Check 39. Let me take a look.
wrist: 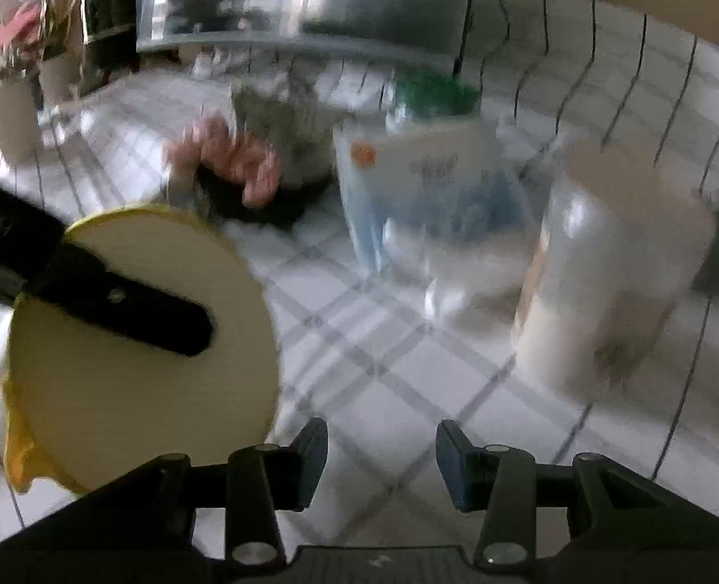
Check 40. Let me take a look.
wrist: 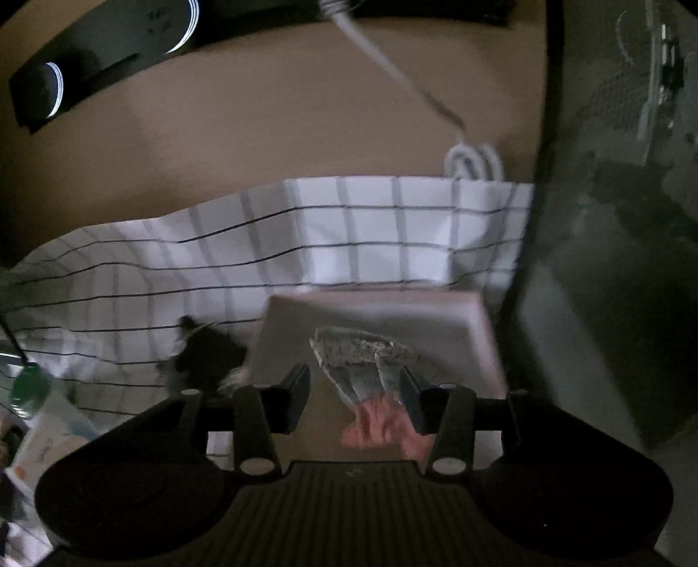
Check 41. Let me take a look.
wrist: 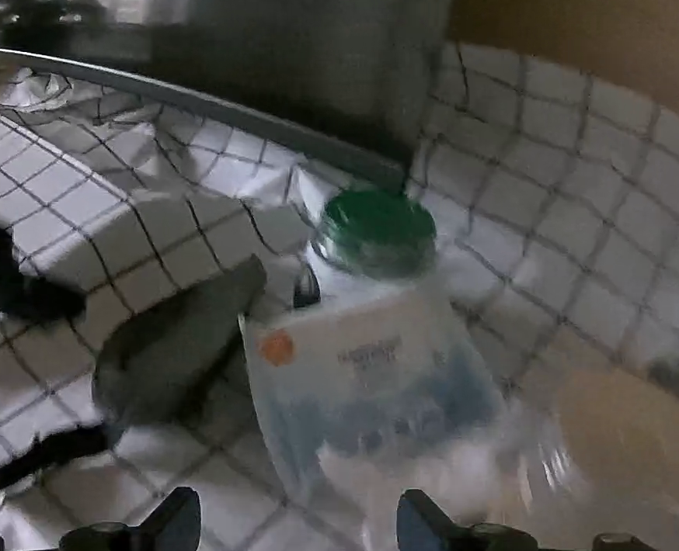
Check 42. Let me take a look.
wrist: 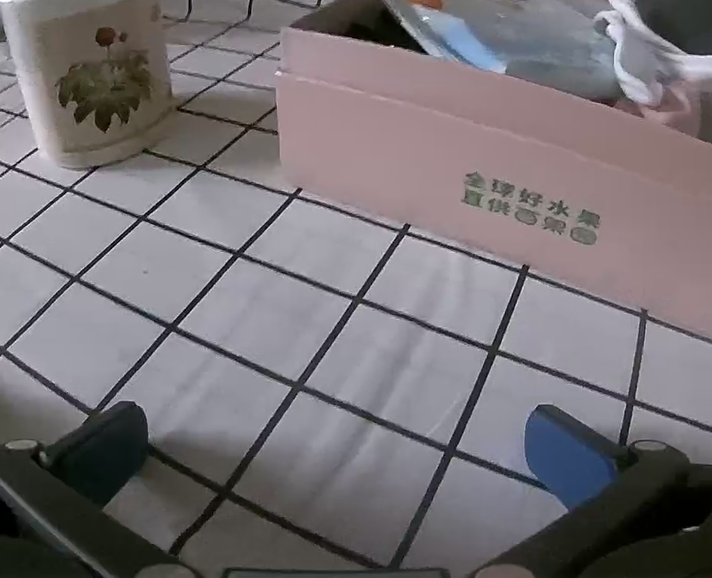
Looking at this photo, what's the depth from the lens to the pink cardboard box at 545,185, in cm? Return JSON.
{"result_cm": 18.1}
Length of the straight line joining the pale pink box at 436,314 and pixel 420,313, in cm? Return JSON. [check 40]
{"result_cm": 1.6}
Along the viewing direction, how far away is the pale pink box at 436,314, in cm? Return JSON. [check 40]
{"result_cm": 29.5}
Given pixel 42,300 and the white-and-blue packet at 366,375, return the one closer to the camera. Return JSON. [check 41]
{"result": "pixel 42,300"}
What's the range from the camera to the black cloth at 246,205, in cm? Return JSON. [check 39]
{"result_cm": 27.9}
